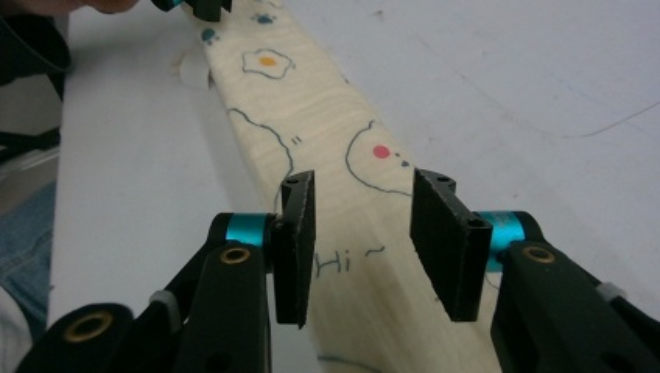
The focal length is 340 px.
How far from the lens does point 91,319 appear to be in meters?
0.051

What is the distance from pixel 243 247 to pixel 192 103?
0.205 metres

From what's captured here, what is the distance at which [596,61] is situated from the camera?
18.4 centimetres

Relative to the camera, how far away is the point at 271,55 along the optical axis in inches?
9.00

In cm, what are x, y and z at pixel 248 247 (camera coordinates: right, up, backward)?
(-1.6, -1.2, -6.8)

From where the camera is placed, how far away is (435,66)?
8.23 inches

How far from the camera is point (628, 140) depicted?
155 millimetres

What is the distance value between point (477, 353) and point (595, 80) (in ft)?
0.542

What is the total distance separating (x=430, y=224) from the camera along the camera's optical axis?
85mm

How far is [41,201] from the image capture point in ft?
1.068

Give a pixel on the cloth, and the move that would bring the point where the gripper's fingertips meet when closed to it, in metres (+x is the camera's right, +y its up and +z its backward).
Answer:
[312, 101], offset (-0.018, 0.052, -0.070)

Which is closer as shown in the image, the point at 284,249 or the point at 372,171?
the point at 284,249

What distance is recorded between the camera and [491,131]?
0.174 m

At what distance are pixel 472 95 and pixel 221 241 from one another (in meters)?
0.169

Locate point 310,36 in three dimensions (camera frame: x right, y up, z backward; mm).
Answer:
(-14, 108, -242)

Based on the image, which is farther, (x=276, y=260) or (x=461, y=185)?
(x=461, y=185)

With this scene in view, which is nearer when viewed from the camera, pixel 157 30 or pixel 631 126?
pixel 631 126
